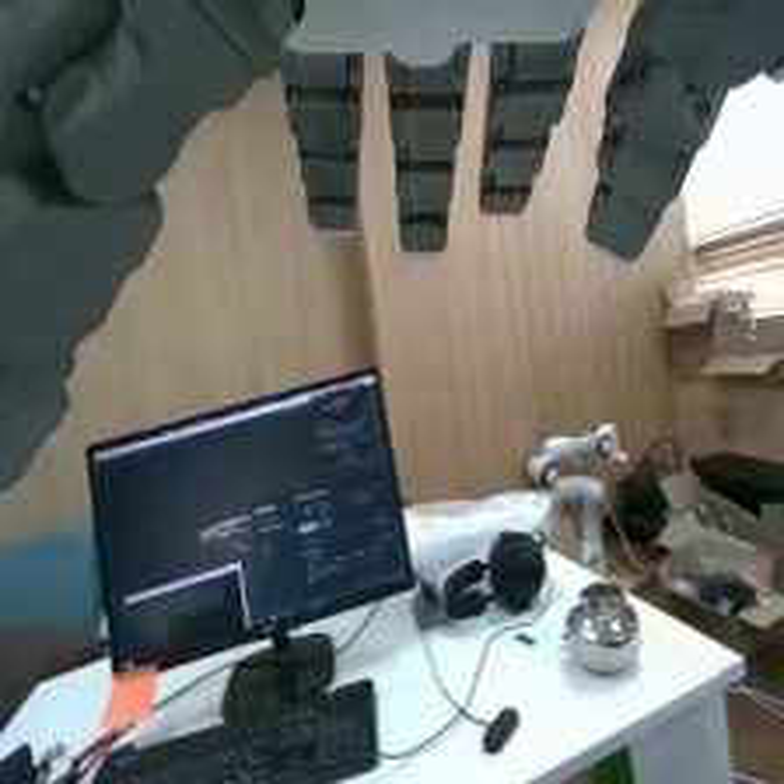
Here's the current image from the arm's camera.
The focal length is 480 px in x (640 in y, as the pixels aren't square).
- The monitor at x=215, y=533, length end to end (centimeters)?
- about 53.6 centimeters
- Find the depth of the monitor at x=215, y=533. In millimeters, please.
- about 861 millimeters
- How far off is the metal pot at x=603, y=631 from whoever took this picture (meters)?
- about 0.738 meters
